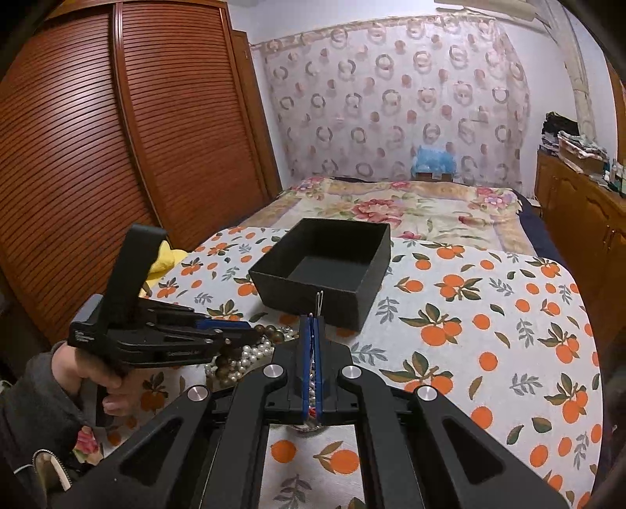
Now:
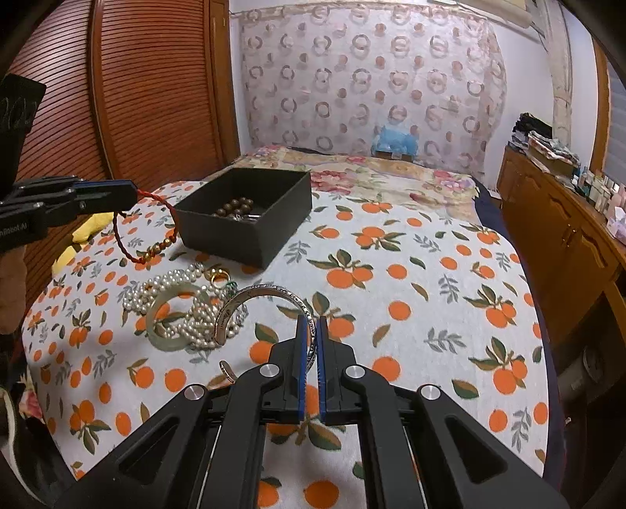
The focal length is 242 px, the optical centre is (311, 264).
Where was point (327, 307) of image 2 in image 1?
[427, 366]
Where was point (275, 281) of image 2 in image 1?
[373, 344]
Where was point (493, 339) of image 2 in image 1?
[562, 375]
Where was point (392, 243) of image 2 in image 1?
[472, 291]
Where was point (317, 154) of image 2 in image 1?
[361, 182]
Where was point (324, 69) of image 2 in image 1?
[354, 94]
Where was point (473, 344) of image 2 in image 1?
[547, 383]
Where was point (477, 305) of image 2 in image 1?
[549, 344]
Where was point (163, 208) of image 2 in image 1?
[227, 258]
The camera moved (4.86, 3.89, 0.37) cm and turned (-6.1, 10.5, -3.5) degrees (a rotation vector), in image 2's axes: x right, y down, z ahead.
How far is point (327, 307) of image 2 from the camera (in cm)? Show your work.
In image 1: (427, 366)
Lens distortion: too large to triangulate
Depth by eye ≈ 20.4 cm
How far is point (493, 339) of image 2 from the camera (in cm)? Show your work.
In image 1: (562, 375)
Lens distortion: too large to triangulate
Depth by eye ≈ 16.2 cm
